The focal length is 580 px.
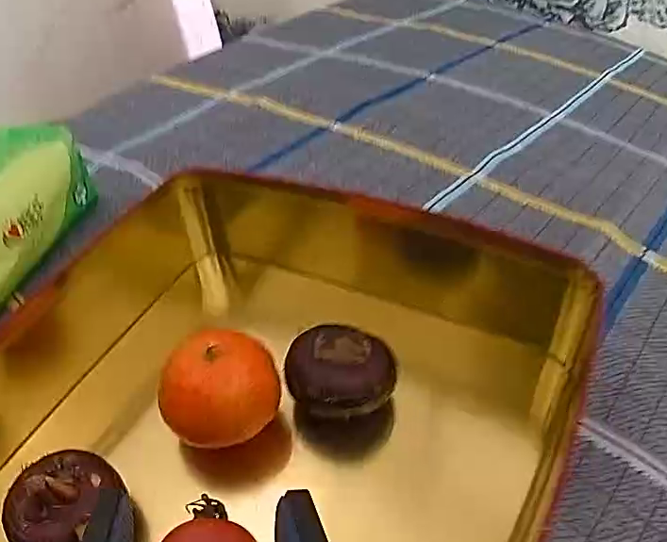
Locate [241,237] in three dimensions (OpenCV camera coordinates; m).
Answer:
(-0.040, -0.015, 0.255)

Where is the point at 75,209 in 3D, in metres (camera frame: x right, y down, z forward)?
(-0.142, -0.038, 0.303)

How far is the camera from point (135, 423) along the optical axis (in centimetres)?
20.0

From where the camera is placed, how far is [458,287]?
0.21 metres

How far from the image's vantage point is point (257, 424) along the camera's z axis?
180 mm

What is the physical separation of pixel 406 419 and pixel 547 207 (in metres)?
0.15

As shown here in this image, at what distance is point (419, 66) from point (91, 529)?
424 mm

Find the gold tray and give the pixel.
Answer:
(573,369)

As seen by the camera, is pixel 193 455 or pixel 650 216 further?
pixel 650 216

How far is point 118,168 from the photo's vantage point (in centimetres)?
35.3

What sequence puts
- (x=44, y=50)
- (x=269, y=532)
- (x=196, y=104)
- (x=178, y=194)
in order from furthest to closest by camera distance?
1. (x=44, y=50)
2. (x=196, y=104)
3. (x=178, y=194)
4. (x=269, y=532)

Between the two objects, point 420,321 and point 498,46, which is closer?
point 420,321

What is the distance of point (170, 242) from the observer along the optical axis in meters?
0.24

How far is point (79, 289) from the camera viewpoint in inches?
8.04

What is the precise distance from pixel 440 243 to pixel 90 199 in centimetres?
21.2

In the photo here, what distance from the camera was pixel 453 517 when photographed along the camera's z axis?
168 mm

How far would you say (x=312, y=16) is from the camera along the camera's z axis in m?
0.58

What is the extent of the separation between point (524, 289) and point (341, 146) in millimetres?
178
